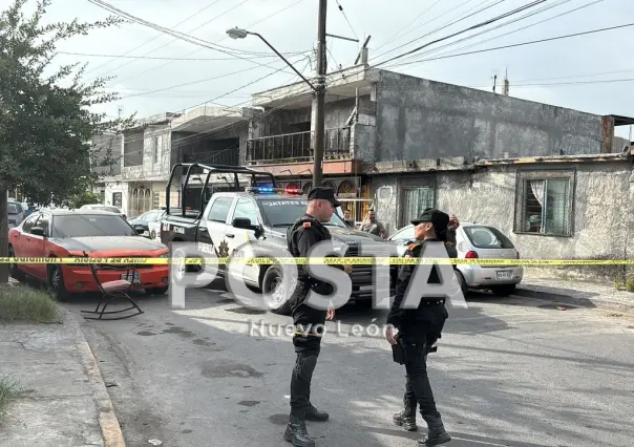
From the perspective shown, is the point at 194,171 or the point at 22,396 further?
the point at 194,171

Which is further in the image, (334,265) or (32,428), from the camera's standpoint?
(334,265)

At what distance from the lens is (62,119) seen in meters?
8.44

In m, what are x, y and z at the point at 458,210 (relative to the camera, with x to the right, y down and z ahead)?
(4.27, -0.40, 17.44)

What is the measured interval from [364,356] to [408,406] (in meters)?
2.09

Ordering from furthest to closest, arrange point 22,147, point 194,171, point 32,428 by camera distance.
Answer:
1. point 194,171
2. point 22,147
3. point 32,428

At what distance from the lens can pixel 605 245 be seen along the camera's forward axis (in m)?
13.7

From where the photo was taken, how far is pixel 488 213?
54.3 feet

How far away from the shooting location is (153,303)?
9.48m

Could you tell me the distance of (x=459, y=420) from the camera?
4.61m

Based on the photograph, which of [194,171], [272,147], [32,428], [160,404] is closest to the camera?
[32,428]

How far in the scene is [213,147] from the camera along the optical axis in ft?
114

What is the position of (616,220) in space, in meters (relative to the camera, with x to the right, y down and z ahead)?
(7.00, -0.06, 13.46)

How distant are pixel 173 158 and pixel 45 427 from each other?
31.2 m

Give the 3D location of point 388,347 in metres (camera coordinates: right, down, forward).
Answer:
(0.86, 1.49, 6.90)

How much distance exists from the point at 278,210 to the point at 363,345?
3266 millimetres

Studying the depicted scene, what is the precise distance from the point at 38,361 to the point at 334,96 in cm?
1985

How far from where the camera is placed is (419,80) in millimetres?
22906

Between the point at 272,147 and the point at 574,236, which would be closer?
the point at 574,236

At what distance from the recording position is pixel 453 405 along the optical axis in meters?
4.95

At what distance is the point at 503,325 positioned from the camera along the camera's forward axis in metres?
8.56

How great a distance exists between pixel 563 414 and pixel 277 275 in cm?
478

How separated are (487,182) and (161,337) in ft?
38.8
